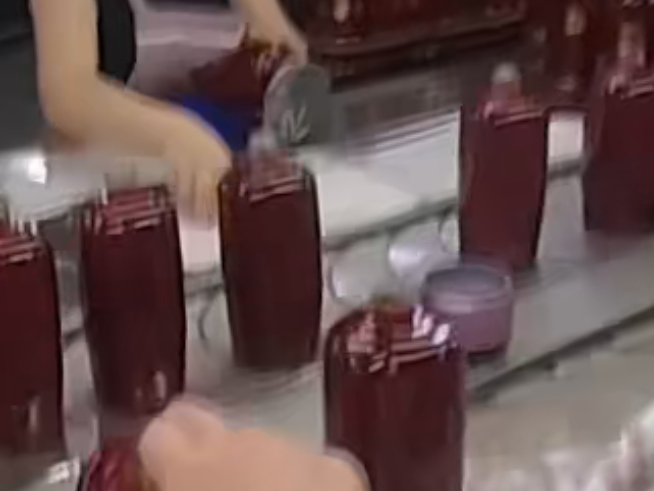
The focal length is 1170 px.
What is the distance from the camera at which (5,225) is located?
84.0 centimetres

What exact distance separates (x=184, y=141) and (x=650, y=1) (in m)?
0.812

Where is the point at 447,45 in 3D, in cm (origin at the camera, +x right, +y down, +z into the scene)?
(21.2, -35.8, 213.3)

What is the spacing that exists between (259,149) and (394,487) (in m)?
0.364

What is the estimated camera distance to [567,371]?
0.985m

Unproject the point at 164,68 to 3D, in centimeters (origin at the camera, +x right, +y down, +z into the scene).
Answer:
(-23.1, -25.2, 163.9)

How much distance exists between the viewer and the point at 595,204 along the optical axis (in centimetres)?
127.9

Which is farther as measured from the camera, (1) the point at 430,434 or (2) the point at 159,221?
(2) the point at 159,221

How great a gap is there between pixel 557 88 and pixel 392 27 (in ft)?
1.370

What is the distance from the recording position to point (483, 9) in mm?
2284

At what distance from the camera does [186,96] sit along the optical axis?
5.424ft

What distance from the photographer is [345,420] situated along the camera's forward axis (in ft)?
2.263

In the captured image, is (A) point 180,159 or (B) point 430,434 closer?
(B) point 430,434

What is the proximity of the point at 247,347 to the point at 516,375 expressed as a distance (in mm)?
221

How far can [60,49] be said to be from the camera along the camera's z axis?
1.493 metres

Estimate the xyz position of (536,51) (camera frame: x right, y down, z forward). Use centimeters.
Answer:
(32.6, -30.5, 188.8)

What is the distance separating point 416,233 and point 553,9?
29.12 inches

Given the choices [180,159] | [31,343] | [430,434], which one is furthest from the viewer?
[180,159]

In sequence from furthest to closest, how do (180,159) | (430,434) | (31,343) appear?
(180,159)
(31,343)
(430,434)

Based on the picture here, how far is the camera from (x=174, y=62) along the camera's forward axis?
64.75 inches

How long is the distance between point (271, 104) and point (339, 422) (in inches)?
33.62

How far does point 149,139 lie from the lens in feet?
4.446

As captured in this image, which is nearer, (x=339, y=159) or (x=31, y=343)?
(x=31, y=343)
